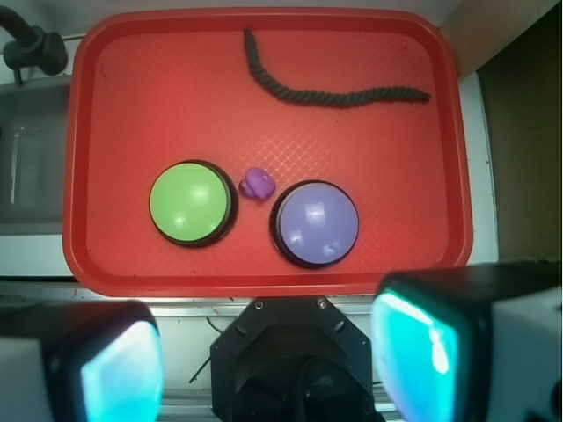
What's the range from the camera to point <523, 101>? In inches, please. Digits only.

10.1

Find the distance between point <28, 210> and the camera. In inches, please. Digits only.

11.4

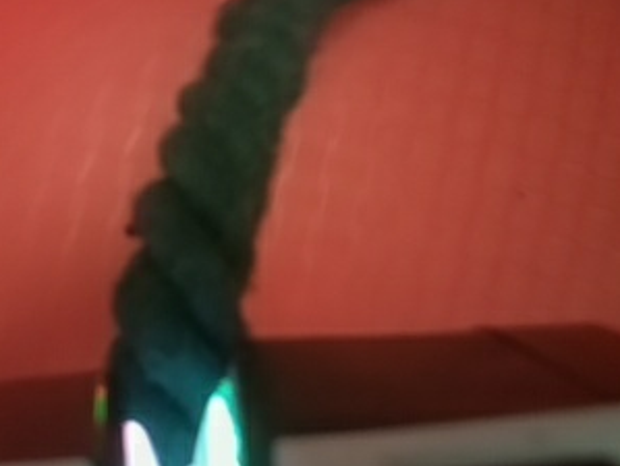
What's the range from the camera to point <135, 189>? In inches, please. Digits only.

5.3

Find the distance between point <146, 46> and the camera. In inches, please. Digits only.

5.3

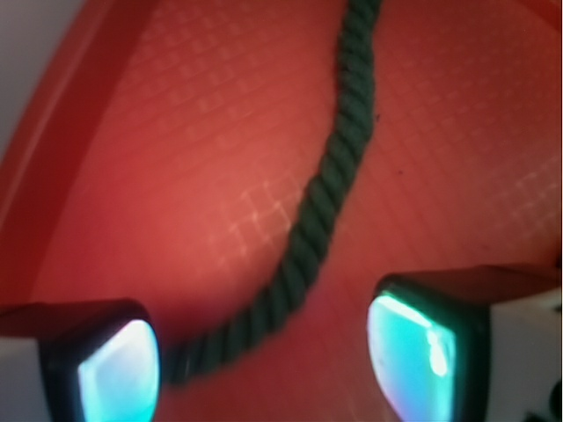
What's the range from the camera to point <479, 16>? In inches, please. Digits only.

4.3

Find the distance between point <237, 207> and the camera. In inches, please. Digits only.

3.8

